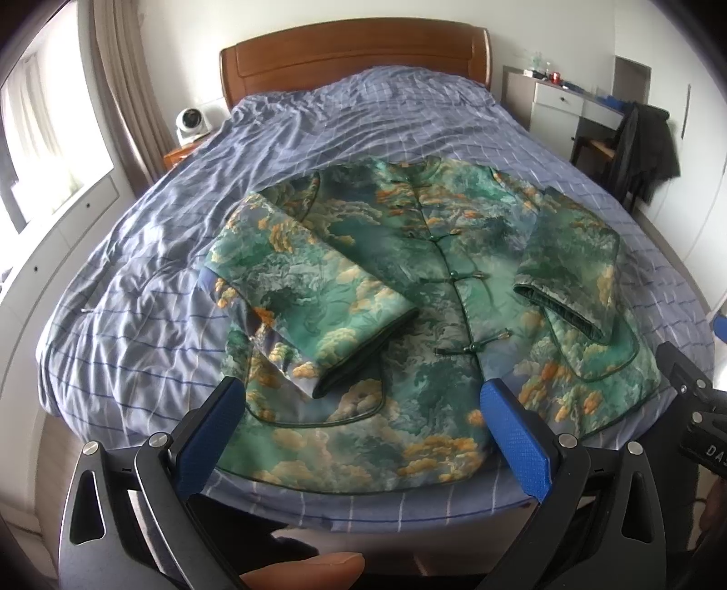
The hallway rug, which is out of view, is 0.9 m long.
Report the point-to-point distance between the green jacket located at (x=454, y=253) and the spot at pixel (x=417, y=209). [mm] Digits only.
139

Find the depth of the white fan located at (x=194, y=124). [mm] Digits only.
1519

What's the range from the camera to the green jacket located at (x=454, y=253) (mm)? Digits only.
367

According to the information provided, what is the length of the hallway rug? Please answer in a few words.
0.9 m

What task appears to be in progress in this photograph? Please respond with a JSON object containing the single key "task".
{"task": "folding a jacket on a bed"}

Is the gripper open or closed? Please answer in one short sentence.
The gripper is open.

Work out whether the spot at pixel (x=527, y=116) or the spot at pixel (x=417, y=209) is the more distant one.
spot at pixel (x=527, y=116)

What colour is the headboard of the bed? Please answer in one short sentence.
The headboard is brown.

